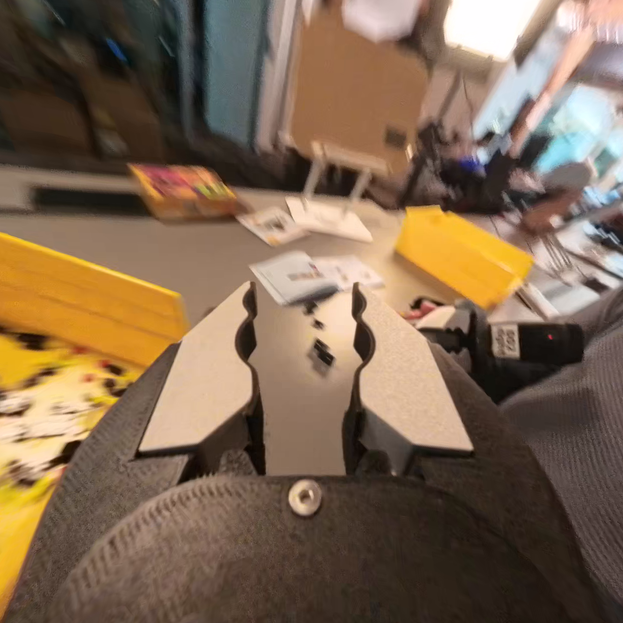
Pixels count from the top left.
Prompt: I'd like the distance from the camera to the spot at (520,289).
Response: About 84.8 cm

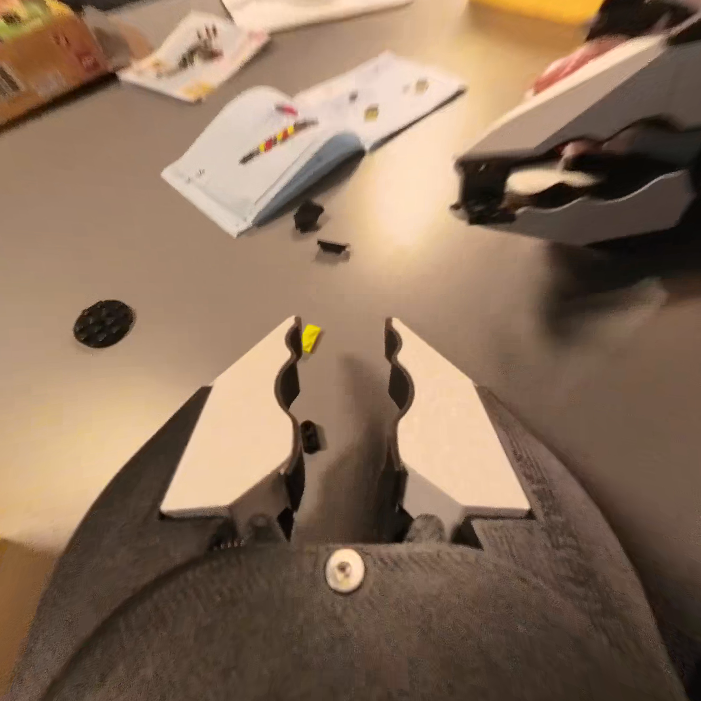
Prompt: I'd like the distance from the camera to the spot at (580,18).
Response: About 35.4 cm

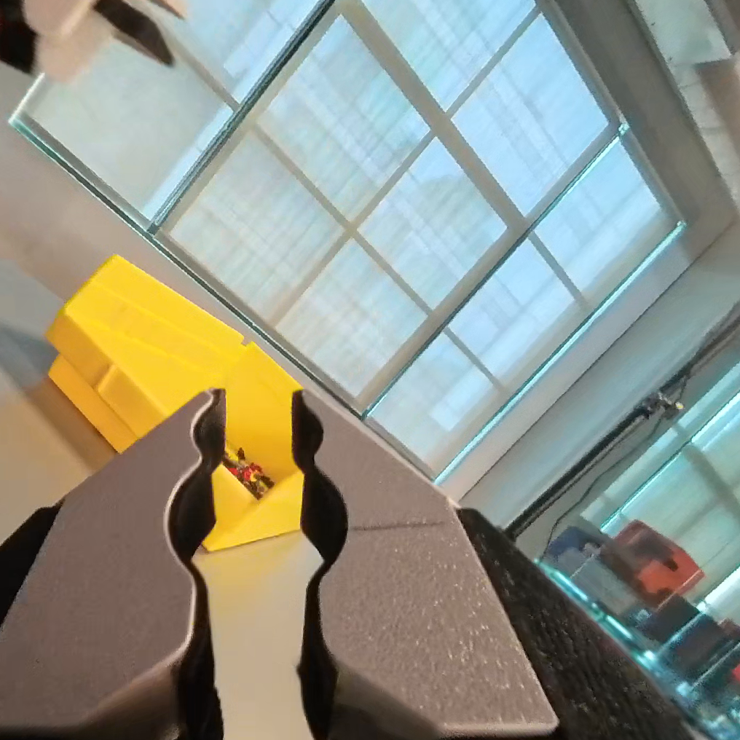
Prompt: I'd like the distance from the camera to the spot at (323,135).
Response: About 295.5 cm

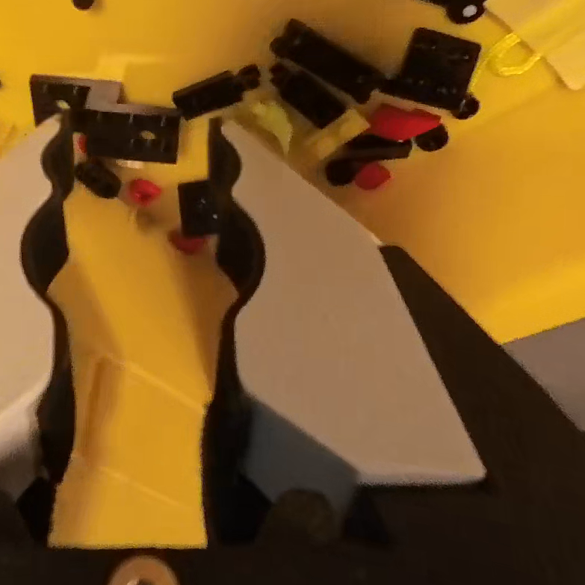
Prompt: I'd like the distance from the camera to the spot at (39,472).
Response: About 7.2 cm

